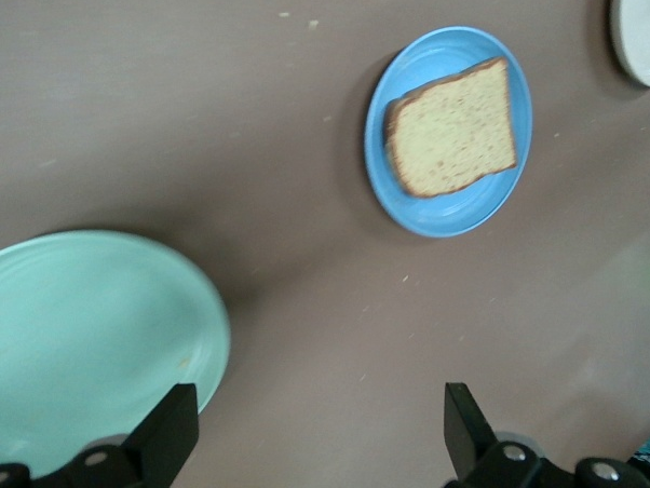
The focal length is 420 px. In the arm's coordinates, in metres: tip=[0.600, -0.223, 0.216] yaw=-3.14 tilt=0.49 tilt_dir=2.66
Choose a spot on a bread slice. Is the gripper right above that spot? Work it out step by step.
Bread slice: at (449, 134)
Where the gripper would land: (225, 236)
Offset right in the image ≈ 0.221 m
Offset up in the image ≈ 0.076 m
Image right, in the arm's axes = (cos(yaw), sin(yaw)) = (cos(-3.14), sin(-3.14)) = (-1.000, -0.002)
Image up, in the arm's axes = (-sin(yaw), cos(yaw)) = (0.002, -1.000)
Move = offset right × image right + offset up × image up = 0.221 × (-1.000, -0.002) + 0.076 × (0.002, -1.000) = (-0.221, -0.076) m
Target = tip + move = (0.600, -0.223) + (-0.221, -0.076) = (0.379, -0.299) m
Length of the move = √((-0.221)² + (-0.076)²) = 0.234 m
Lined up (within 0.02 m)? 0.234 ≥ 0.02, so no
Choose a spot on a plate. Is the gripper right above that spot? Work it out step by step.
Plate: at (443, 53)
Where the gripper would land: (225, 236)
Offset right in the image ≈ 0.220 m
Offset up in the image ≈ 0.151 m
Image right, in the arm's axes = (cos(yaw), sin(yaw)) = (cos(-3.14), sin(-3.14)) = (-1.000, -0.002)
Image up, in the arm's axes = (-sin(yaw), cos(yaw)) = (0.002, -1.000)
Move = offset right × image right + offset up × image up = 0.220 × (-1.000, -0.002) + 0.151 × (0.002, -1.000) = (-0.220, -0.151) m
Target = tip + move = (0.600, -0.223) + (-0.220, -0.151) = (0.380, -0.374) m
Length of the move = √((-0.220)² + (-0.151)²) = 0.267 m
Lined up (within 0.02 m)? 0.267 ≥ 0.02, so no
